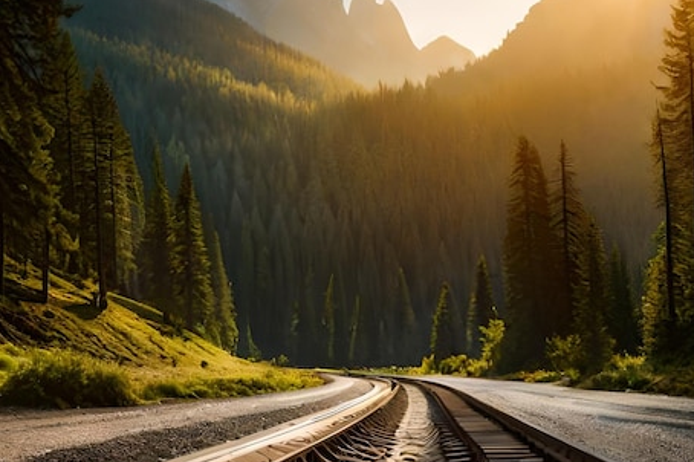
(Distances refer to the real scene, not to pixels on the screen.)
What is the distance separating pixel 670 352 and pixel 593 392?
571 cm

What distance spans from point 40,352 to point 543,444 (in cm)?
1600

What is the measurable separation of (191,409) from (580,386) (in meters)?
19.8

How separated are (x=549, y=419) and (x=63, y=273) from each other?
37895 millimetres

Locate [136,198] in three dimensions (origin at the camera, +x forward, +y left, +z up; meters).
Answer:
(64.32, 23.58, 3.63)

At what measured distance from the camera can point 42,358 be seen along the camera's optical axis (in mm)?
14759

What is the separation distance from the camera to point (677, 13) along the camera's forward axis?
2909cm

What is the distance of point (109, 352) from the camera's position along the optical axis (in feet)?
89.3

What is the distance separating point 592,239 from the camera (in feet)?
170

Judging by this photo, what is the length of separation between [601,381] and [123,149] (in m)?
39.8

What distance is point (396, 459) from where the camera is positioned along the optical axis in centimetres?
875

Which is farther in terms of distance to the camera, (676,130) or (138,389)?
(676,130)

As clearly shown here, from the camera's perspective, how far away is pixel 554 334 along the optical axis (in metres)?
41.7

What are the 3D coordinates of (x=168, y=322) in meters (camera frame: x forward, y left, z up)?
(47.54, 14.91, -7.64)

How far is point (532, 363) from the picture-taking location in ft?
147

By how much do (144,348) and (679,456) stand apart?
29.7 meters

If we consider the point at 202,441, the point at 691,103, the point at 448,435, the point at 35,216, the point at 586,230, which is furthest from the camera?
the point at 586,230

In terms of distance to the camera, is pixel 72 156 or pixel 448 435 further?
pixel 72 156

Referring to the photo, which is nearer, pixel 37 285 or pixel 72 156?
pixel 37 285

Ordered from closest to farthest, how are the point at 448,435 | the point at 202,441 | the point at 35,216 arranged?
the point at 202,441 → the point at 448,435 → the point at 35,216

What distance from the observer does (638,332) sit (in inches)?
2375

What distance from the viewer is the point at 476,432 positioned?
10.2m

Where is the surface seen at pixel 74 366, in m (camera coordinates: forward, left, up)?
(14.39, 6.98, -3.46)
